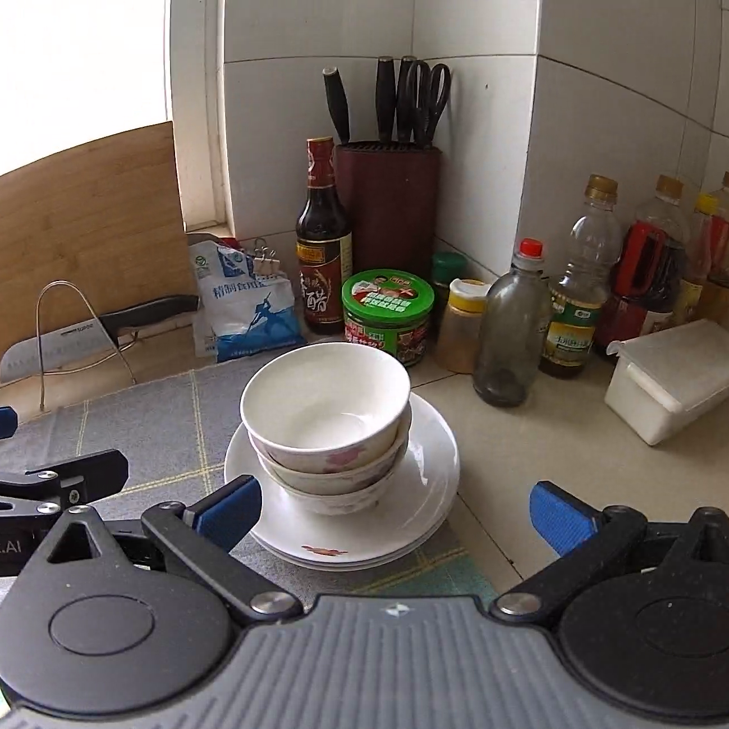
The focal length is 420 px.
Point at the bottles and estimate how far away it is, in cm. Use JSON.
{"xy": [574, 292], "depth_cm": 42.5}
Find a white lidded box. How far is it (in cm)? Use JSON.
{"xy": [675, 376], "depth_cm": 37.2}
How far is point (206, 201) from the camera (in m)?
0.55
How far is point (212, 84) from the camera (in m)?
0.45
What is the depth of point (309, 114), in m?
0.46
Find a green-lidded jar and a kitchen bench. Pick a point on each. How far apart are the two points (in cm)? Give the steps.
Green-lidded jar: at (388, 315), depth ≈ 43.4 cm
Kitchen bench: at (558, 444), depth ≈ 40.2 cm
Gap in the image plane ≈ 21.9 cm
Depth gap = 43.4 - 40.2 = 3.2 cm
Distance = sqrt(gap in the image plane^2 + depth gap^2) = sqrt(21.9^2 + 3.2^2) = 22.1 cm
